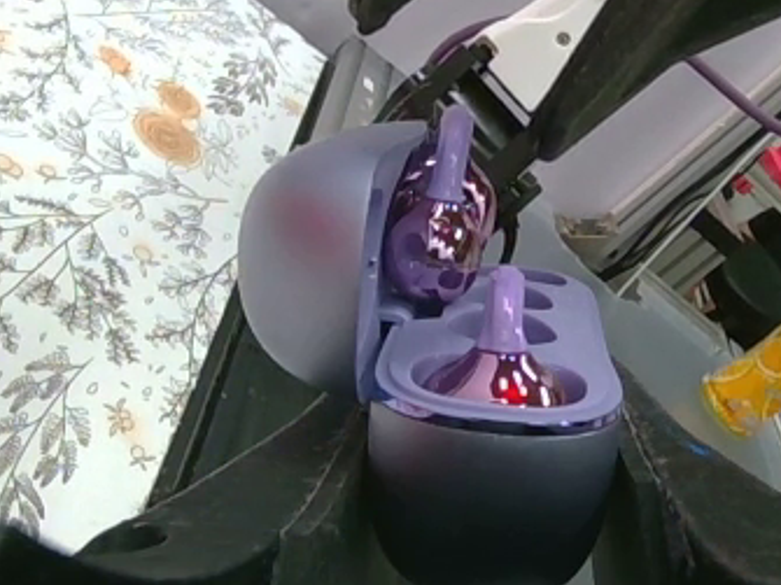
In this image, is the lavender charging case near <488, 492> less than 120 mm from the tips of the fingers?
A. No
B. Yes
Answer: B
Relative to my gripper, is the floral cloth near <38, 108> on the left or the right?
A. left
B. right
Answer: A
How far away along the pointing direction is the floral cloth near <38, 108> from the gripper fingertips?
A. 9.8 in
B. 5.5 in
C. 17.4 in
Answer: A
